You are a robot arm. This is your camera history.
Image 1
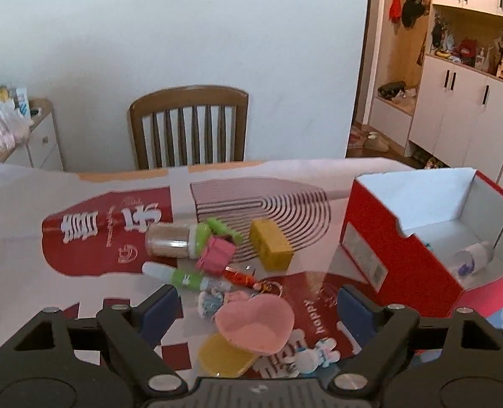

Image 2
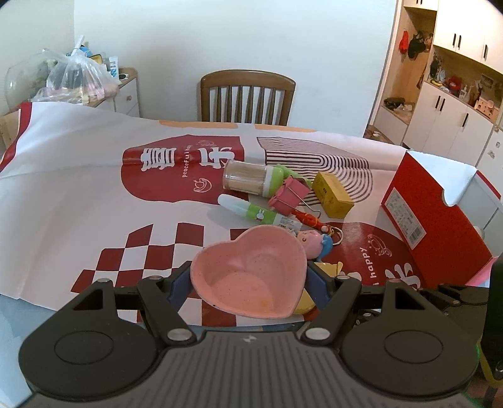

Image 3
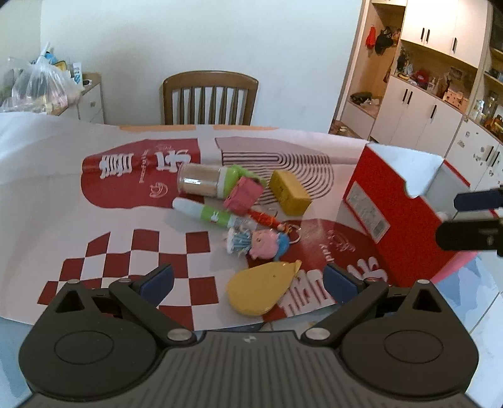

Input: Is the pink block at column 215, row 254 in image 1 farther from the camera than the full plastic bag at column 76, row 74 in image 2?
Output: nope
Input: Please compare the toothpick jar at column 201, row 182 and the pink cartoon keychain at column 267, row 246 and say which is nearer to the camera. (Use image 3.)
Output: the pink cartoon keychain
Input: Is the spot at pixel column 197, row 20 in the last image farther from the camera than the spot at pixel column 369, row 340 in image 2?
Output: yep
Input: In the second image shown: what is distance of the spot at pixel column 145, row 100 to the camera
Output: approx. 1006 millimeters
